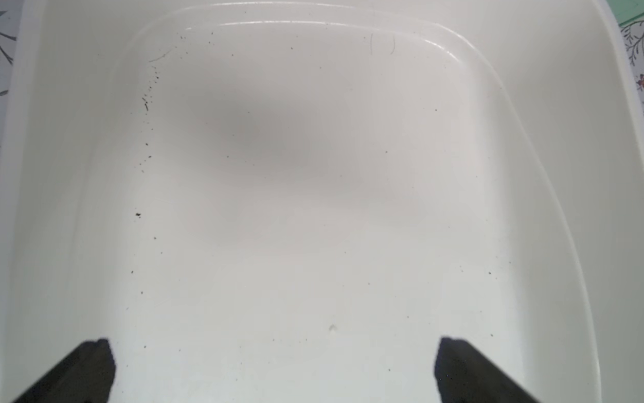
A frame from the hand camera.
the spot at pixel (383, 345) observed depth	10.4 inches
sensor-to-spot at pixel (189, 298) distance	8.8 inches
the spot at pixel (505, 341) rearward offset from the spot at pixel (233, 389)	2.6 inches
